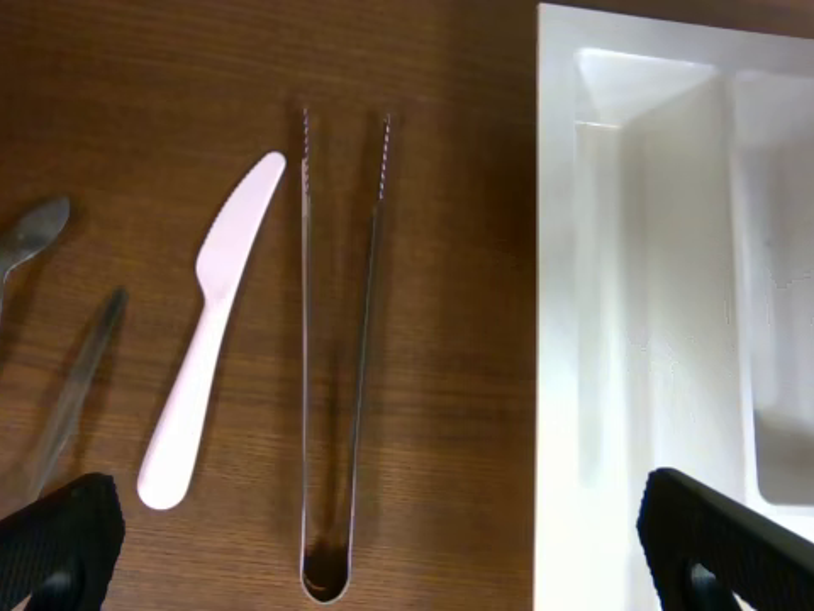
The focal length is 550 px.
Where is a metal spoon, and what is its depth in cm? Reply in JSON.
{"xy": [27, 238], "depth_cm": 25.4}
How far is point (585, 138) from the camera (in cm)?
29.4
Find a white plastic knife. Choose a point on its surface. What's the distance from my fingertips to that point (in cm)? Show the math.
Where the fingertips would meet: pixel (378, 502), depth: about 9.5 cm
White plastic knife: pixel (226, 246), depth: about 26.2 cm
Forward = object depth - fingertip depth = 26.2 - 9.5 = 16.7 cm
Right of the fingertips: about -7.4 cm
Down from the fingertips: about -6.2 cm
Total distance = sqrt(forward^2 + right^2 + down^2) = sqrt(16.7^2 + (-7.4)^2 + (-6.2)^2) = 19.3 cm
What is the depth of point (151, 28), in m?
0.281
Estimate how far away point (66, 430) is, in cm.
24.2
